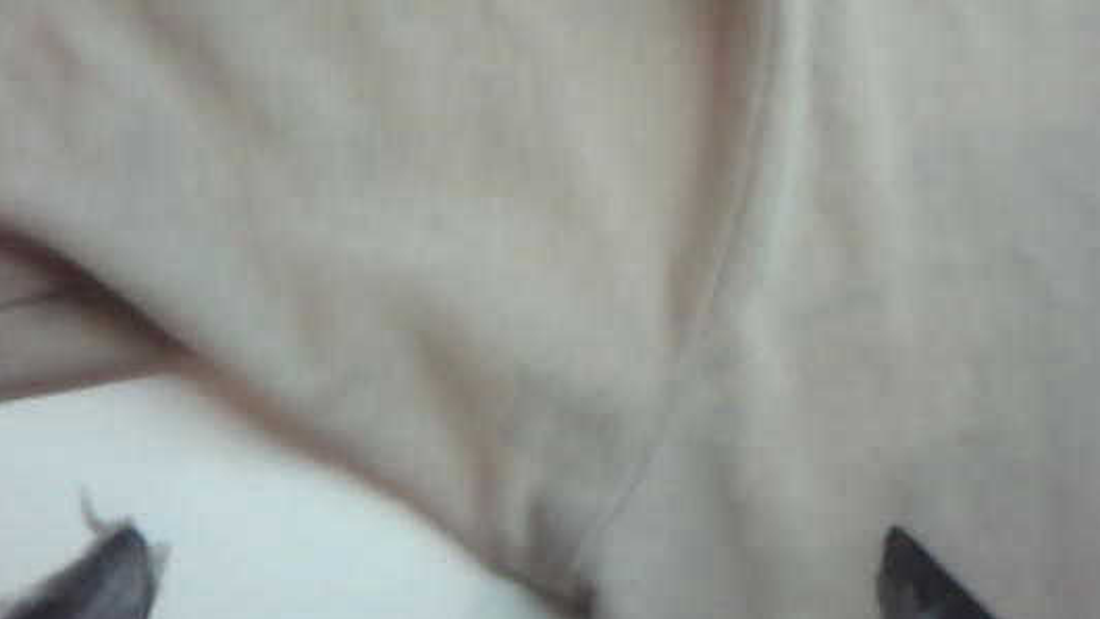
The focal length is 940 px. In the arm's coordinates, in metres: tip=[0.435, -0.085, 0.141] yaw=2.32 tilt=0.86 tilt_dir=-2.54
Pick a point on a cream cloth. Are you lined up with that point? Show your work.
Cream cloth: at (375, 98)
Going straight down, the gripper lands at: (460, 535)
Error right in the image ≈ -0.026 m
Error up in the image ≈ 0.092 m
Image right, in the arm's axes = (cos(yaw), sin(yaw)) = (cos(2.32), sin(2.32)) = (-0.681, 0.732)
Image up, in the arm's axes = (-sin(yaw), cos(yaw)) = (-0.732, -0.681)
Move = error right * image right + error up * image up = -0.026 * (-0.681, 0.732) + 0.092 * (-0.732, -0.681) = (-0.050, -0.082) m
Goal = tip + move = (0.435, -0.085) + (-0.050, -0.082) = (0.385, -0.167) m
Distance to move = sqrt((-0.050)^2 + (-0.082)^2) = 0.096 m
Lined up (within 0.02 m)? 0.096 >= 0.02, so no
